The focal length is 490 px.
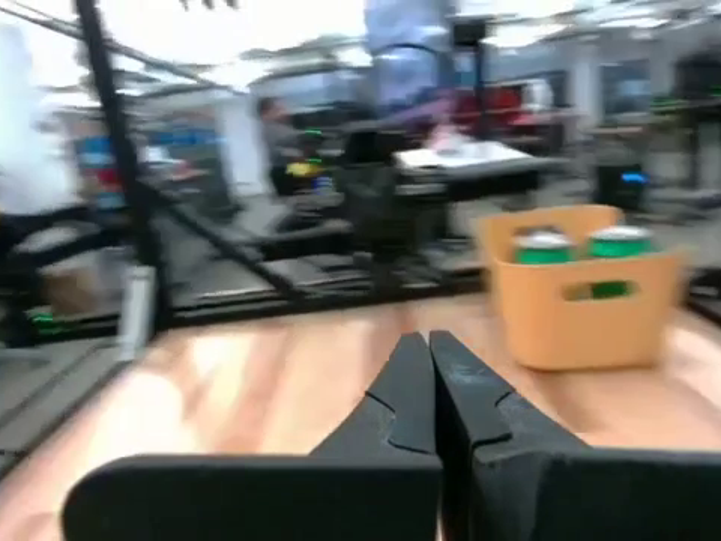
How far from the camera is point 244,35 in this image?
4.390 metres

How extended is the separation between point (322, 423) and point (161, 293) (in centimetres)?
43.2

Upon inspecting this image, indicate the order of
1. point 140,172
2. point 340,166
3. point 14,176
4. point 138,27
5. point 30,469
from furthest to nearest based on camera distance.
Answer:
point 138,27
point 14,176
point 140,172
point 340,166
point 30,469

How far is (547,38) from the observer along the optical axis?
456.8 centimetres

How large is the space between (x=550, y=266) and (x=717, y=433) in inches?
7.17

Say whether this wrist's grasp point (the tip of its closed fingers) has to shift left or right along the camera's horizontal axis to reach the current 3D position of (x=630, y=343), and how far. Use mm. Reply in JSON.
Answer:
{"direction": "right", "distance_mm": 245}

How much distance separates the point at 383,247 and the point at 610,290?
0.356m

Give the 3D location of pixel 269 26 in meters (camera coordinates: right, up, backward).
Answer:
(-0.812, 2.186, -4.403)

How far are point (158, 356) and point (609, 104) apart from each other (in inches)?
196.78

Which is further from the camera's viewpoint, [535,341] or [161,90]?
[161,90]

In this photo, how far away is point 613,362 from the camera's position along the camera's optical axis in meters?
0.470

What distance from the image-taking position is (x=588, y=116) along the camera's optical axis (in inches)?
183.35

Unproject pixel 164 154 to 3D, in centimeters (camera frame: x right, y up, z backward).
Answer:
(-176.4, 104.9, -445.3)

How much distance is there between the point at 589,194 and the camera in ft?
15.268

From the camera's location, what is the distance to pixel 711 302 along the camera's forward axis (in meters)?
0.567

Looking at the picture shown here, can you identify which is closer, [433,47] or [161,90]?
[433,47]

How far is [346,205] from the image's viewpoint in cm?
56.7

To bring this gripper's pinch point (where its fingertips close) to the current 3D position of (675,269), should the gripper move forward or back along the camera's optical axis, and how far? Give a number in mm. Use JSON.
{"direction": "forward", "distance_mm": 318}

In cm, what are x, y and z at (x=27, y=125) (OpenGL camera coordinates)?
(-247.9, 108.0, -369.2)

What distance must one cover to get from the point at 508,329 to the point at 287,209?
763 millimetres

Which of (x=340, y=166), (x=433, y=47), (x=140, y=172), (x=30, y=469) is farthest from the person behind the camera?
(x=433, y=47)

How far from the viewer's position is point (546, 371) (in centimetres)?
49.8

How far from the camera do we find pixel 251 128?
182.47 inches

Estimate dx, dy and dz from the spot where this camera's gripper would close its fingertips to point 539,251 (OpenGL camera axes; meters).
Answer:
(0.166, 0.038, -0.376)

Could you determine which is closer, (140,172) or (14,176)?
(140,172)

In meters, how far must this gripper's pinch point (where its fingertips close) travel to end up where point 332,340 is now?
0.558

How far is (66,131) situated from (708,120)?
5321 millimetres
